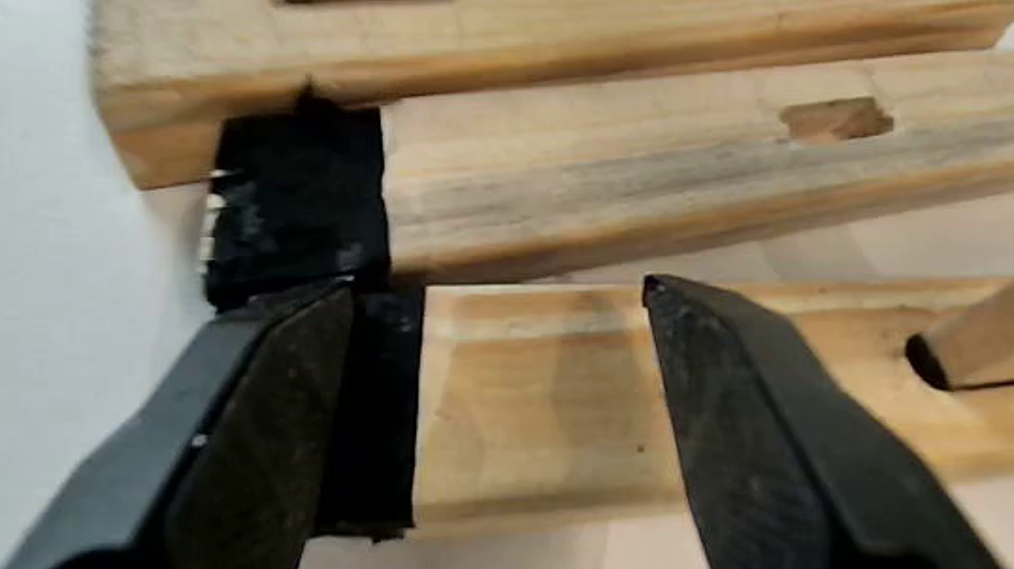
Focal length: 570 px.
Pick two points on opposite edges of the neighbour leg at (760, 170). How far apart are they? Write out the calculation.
Actual size ≈ 3.7 cm
Edges: (751, 72), (766, 224)
Size in the image = √((766 − 751)² + (224 − 72)²) = 153 px
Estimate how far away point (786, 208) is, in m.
0.13
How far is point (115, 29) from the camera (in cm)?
10.4
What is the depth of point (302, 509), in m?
0.08
